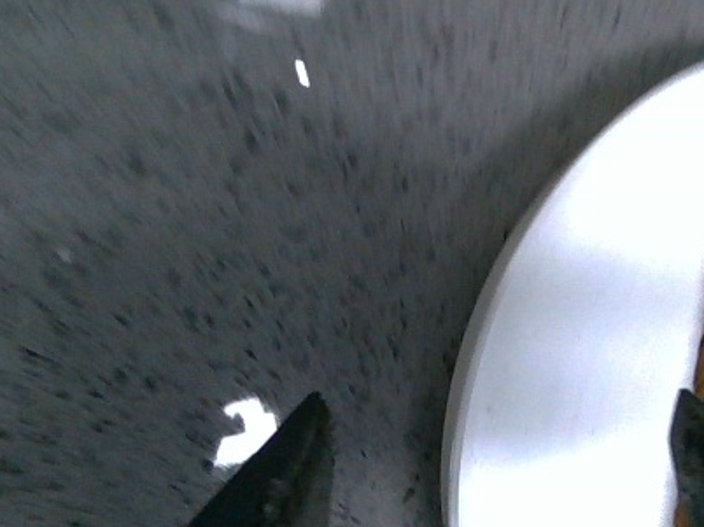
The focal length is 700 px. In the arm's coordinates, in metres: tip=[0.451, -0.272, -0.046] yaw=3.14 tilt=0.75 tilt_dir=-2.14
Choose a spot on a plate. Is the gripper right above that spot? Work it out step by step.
Plate: at (577, 358)
Where the gripper would land: (383, 396)
Offset right in the picture ≈ 0.043 m
Offset up in the picture ≈ 0.008 m
Picture right, in the arm's axes = (cos(yaw), sin(yaw)) = (cos(3.14), sin(3.14)) = (-1.000, 0.002)
Picture up, in the arm's axes = (-sin(yaw), cos(yaw)) = (-0.002, -1.000)
Move = offset right · picture right + offset up · picture up = 0.043 · (-1.000, 0.002) + 0.008 · (-0.002, -1.000) = (-0.043, -0.008) m
Goal = tip + move = (0.451, -0.272) + (-0.043, -0.008) = (0.408, -0.280) m
Length of the move = √((-0.043)² + (-0.008)²) = 0.044 m
Lined up (within 0.02 m)? 0.044 ≥ 0.02, so no
